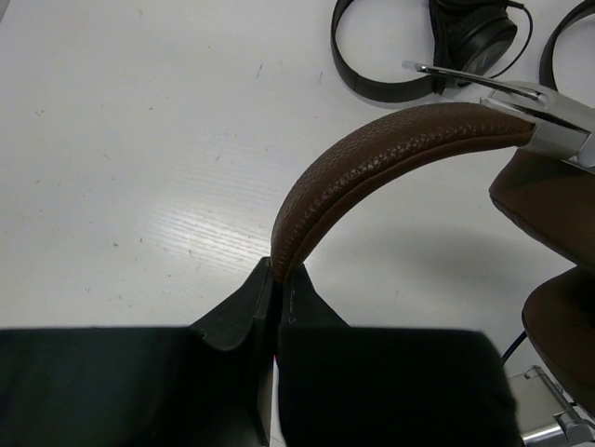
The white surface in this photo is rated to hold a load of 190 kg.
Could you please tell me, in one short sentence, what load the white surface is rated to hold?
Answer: The white surface is rated to hold 190 kg.
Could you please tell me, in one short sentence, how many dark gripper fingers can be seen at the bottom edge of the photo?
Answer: There are two dark gripper fingers.
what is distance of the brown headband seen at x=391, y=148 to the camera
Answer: 9.8 cm.
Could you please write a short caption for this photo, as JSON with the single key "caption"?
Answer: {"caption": "A dark gripper at the brown padded headband of a pair of headphones above a white surface, with black headphones nearby"}
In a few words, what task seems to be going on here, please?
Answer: Grasping headphones by the headband
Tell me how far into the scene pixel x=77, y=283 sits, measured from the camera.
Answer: 35.2 cm.
